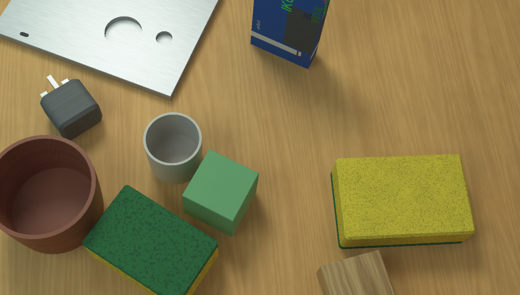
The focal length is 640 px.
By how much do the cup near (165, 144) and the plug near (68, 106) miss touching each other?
5.3 cm
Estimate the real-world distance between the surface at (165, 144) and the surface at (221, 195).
8.8 cm
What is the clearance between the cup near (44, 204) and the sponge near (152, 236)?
0.5 cm
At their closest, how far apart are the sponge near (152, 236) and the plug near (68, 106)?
7.7 cm
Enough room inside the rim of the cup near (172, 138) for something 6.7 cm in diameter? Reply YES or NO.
NO
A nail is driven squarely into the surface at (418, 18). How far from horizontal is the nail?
90°
